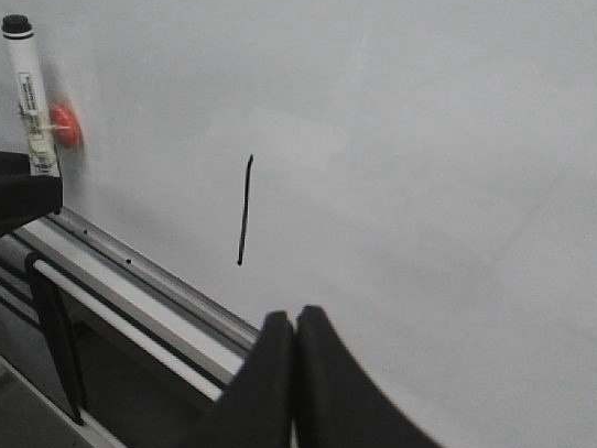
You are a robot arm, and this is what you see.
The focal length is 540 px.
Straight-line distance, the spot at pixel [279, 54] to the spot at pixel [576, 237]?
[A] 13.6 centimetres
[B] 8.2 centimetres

A

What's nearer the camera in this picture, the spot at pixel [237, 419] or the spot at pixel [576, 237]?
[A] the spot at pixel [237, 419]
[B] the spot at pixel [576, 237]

A

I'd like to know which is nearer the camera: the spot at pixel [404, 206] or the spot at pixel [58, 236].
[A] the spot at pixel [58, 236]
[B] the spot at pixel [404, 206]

B

